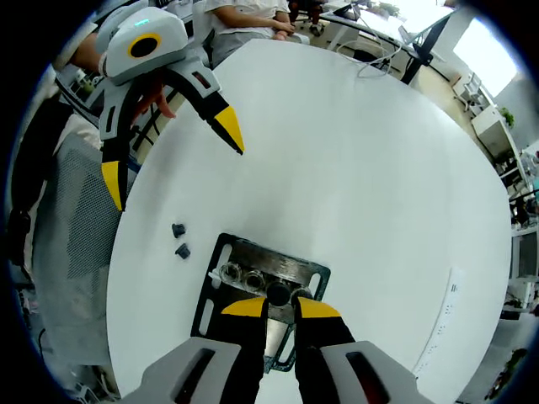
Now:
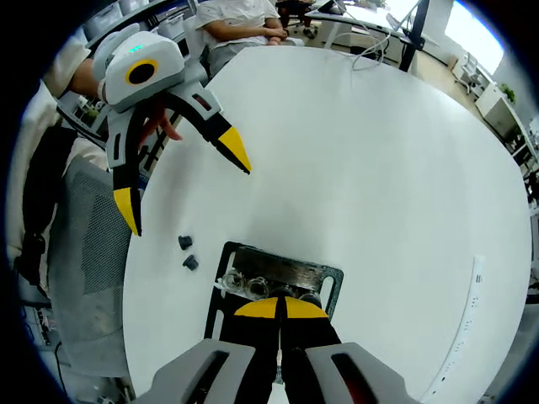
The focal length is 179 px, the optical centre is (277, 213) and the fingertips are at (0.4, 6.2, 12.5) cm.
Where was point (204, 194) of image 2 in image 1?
[198, 181]
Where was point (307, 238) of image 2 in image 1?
[299, 234]
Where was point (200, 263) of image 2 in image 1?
[192, 252]
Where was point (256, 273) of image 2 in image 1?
[252, 265]
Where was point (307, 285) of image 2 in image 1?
[298, 280]
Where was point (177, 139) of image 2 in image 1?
[171, 117]
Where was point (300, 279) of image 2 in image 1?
[292, 274]
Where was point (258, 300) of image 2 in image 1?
[250, 295]
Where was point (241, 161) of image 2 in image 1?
[235, 141]
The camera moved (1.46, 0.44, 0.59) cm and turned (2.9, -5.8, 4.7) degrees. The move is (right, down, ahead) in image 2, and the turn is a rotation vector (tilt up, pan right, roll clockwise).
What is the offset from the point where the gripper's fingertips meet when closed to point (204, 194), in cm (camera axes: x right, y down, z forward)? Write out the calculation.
In image 1: (198, 181)
Lens distortion: small
Corrected for the turn = (198, 181) rotated by (-2.9, 5.8, -4.7) degrees = (217, 197)
Shift in x = 217 - 204 = 13 px
Pixels from centre = 217 - 277 = -60 px
Depth = (focal length * move right - pixels from centre * move ahead) / shift = (179 * 1.46 - (-60) * 0.59) / 13 = (261.34 - (-35.4)) / 13 = 296.74 / 13 = 22.8 cm
Right of the camera: about -10.0 cm
Down from the camera: about -2.5 cm
From the fingertips = (right, down, depth) - fingertips = (-10.0, -2.5, 22.8) - (0.4, 6.2, 12.5) = (-10.4, -8.7, 10.3) cm
Would closing now pinch that exact spot? no
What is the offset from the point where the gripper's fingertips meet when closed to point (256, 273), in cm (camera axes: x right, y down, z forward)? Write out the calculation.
In image 1: (252, 265)
Lens distortion: small
Corrected for the turn = (252, 265) rotated by (-2.9, 5.8, -4.7) degrees = (275, 276)
Shift in x = 275 - 256 = 19 px
Pixels from centre = 275 - 277 = -2 px
Depth = (focal length * move right - pixels from centre * move ahead) / shift = (179 * 1.46 - (-2) * 0.59) / 19 = (261.34 - (-1.18)) / 19 = 262.52 / 19 = 13.8 cm
Right of the camera: about -1.7 cm
Down from the camera: about 4.8 cm
From the fingertips = (right, down, depth) - fingertips = (-1.7, 4.8, 13.8) - (0.4, 6.2, 12.5) = (-2.1, -1.4, 1.3) cm
Would closing now pinch that exact spot? maybe
